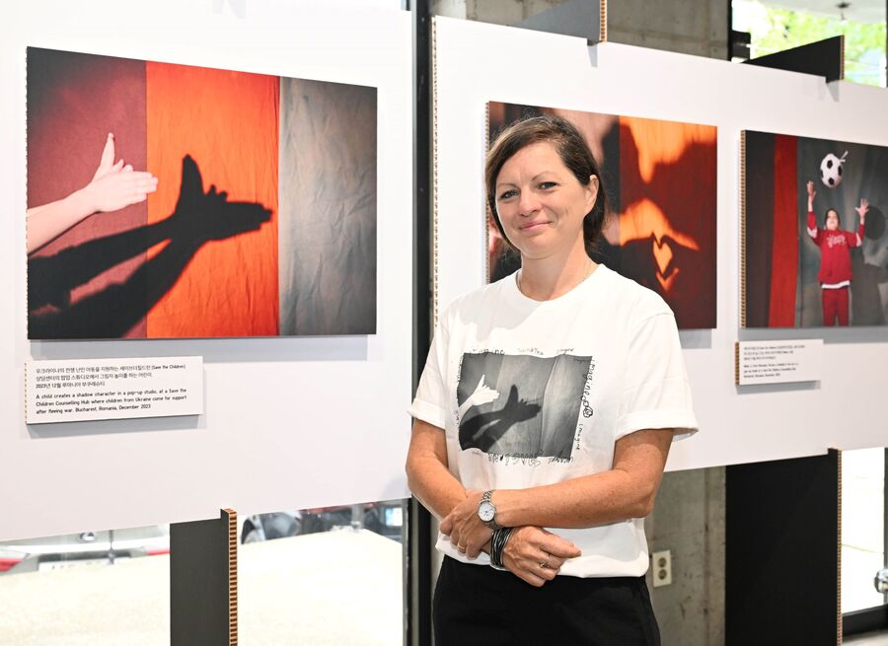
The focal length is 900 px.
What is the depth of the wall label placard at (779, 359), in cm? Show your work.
Opposite edges: (735, 363), (822, 360)
True size ≈ 30.2 cm
Size in the image = √((822 - 735)² + (363 - 360)²) = 87 px
Distance from the camera = focal length × true size / size in the image = 900 × 30.2 / 87 = 312.4 cm
